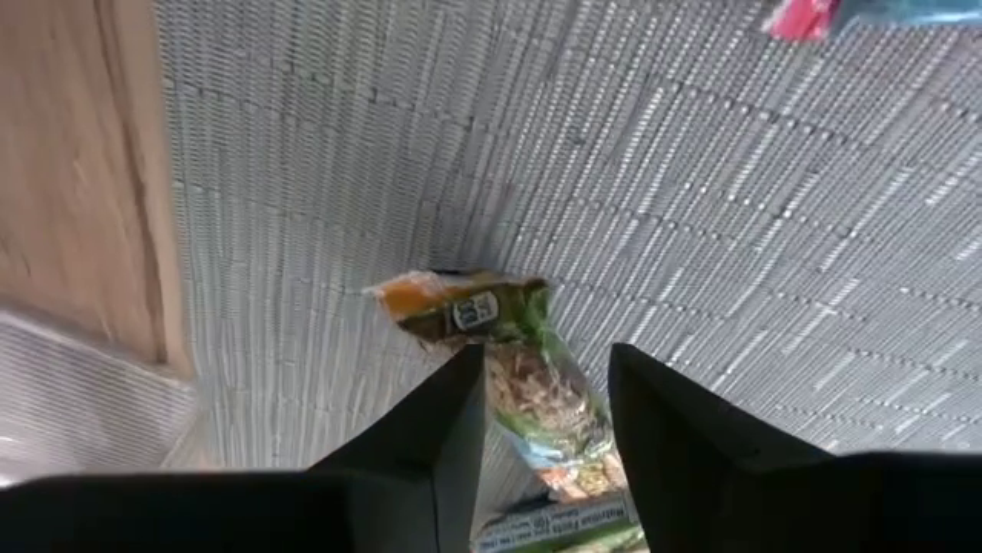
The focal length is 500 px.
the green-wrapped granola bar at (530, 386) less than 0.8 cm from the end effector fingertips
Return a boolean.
False
